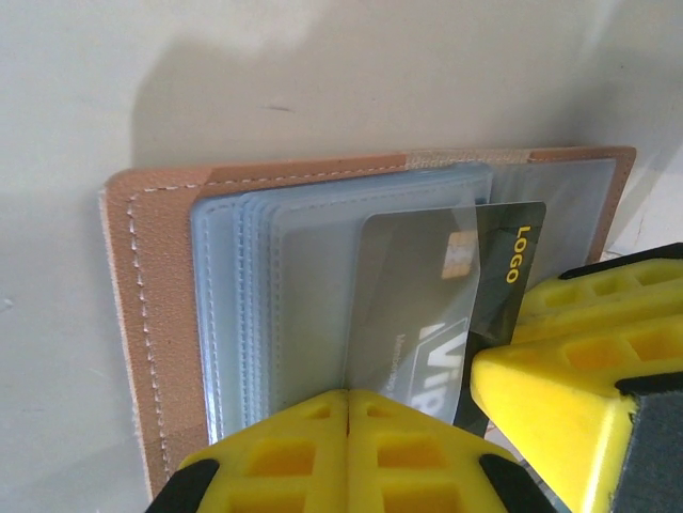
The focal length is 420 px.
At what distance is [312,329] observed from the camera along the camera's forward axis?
8.1 centimetres

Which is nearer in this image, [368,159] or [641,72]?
[368,159]

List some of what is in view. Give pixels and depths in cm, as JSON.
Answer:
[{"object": "card holder", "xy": [151, 278], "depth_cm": 6.9}, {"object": "dark credit card", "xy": [511, 268], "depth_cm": 11.2}]

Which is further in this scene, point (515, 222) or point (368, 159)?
point (515, 222)

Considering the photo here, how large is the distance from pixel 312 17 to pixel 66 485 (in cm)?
9.6

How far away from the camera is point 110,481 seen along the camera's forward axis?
0.083m

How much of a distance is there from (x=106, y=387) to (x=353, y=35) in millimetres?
79

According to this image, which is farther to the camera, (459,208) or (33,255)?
(459,208)

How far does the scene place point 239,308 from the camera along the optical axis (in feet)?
0.245

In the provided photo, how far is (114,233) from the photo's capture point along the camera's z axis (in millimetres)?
64

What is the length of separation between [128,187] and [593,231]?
14.4 cm

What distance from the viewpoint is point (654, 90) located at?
0.496 ft

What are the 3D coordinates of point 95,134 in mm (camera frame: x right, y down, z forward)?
(-36, -18, 61)

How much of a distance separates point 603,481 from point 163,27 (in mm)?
114

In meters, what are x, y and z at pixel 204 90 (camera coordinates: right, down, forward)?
(-0.022, -0.026, 0.067)

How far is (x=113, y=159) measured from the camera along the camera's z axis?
63 millimetres

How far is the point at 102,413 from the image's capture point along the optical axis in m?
0.077

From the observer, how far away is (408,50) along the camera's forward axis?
0.281 feet
